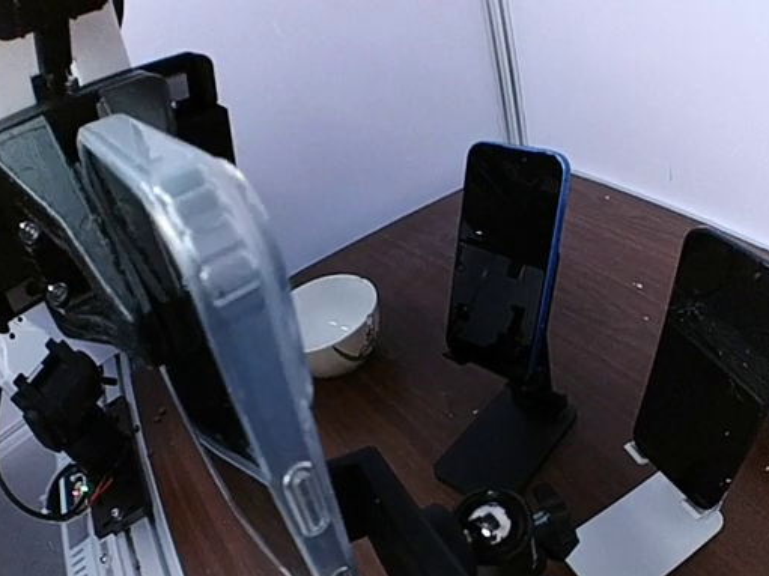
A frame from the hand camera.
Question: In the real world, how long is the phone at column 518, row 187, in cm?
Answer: 14.3 cm

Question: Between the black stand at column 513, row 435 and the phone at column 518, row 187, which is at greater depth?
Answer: the black stand

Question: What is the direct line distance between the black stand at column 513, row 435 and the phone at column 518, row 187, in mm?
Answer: 203 mm

